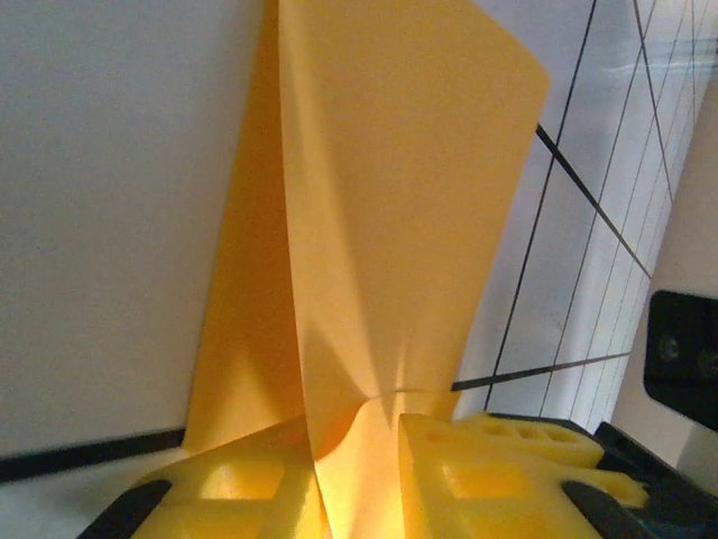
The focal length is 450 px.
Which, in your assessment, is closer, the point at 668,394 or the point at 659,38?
the point at 668,394

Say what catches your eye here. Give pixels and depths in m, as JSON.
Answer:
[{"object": "paper", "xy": [381, 225], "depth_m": 0.105}]

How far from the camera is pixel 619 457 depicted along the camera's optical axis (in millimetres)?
149

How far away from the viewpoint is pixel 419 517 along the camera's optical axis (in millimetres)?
69

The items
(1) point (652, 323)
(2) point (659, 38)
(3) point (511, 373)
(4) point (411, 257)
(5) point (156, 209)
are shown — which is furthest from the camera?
(2) point (659, 38)

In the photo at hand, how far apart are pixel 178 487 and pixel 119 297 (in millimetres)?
28

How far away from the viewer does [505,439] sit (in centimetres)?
14.9

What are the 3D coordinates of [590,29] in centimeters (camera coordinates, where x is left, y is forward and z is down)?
(-9.9, 18.6, -10.2)

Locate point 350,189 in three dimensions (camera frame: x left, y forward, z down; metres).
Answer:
(0.001, 0.094, -0.018)

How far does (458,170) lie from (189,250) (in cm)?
8.3

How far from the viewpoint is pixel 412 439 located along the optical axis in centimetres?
7.8

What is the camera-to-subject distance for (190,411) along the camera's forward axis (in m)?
0.076

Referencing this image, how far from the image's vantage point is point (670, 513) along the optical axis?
0.115 metres

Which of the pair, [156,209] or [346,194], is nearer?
[156,209]

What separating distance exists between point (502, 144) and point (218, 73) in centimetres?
10.4

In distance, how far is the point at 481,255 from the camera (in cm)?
15.1

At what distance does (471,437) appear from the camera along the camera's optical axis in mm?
79

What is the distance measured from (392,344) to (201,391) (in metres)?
0.057
